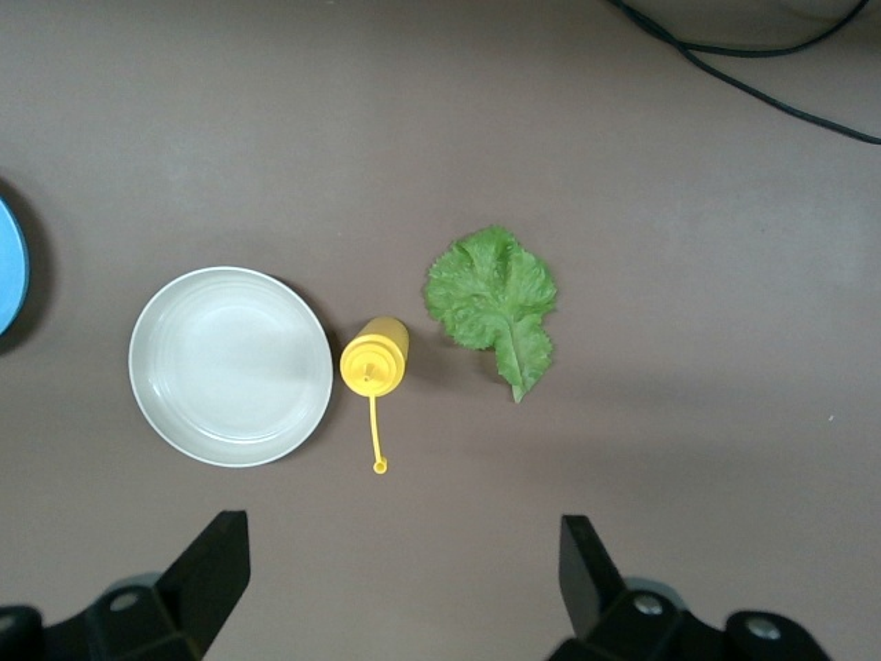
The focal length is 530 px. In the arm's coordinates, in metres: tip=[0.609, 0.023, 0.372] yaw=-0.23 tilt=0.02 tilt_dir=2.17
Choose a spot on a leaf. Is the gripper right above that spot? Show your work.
Leaf: at (493, 296)
Spot straight below the gripper: (434, 353)
Gap right in the image ~ 0.058 m
Gap up in the image ~ 0.057 m
Image right, in the arm's axes = (cos(yaw), sin(yaw)) = (cos(-0.23), sin(-0.23)) = (0.974, -0.228)
Image up, in the arm's axes = (-sin(yaw), cos(yaw)) = (0.228, 0.974)
Move = gap right * image right + gap up * image up = 0.058 * (0.974, -0.228) + 0.057 * (0.228, 0.974) = (0.069, 0.042) m
New position = tip + move = (0.609, 0.023) + (0.069, 0.042) = (0.678, 0.065) m
Distance to move = sqrt(0.069**2 + 0.042**2) = 0.081 m
Lined up (within 0.02 m)? 0.081 >= 0.02, so no
